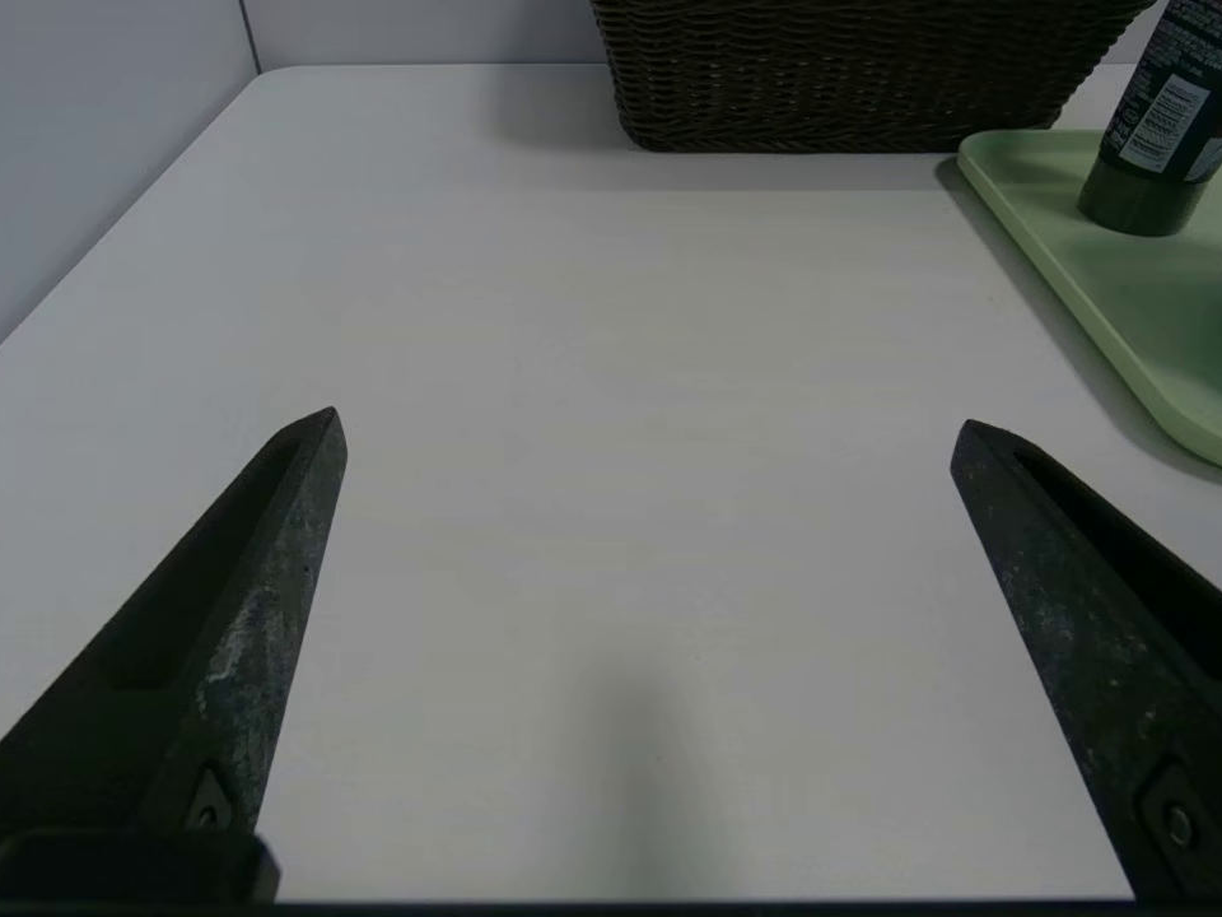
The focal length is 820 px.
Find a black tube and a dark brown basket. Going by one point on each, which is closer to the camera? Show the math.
Black tube: pixel (1216, 42), depth ≈ 32.0 cm
Dark brown basket: pixel (746, 74), depth ≈ 41.1 cm
Depths: 32.0 < 41.1
Closer: black tube
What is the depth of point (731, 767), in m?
0.19
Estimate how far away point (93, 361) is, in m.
0.32
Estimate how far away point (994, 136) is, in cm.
43.0
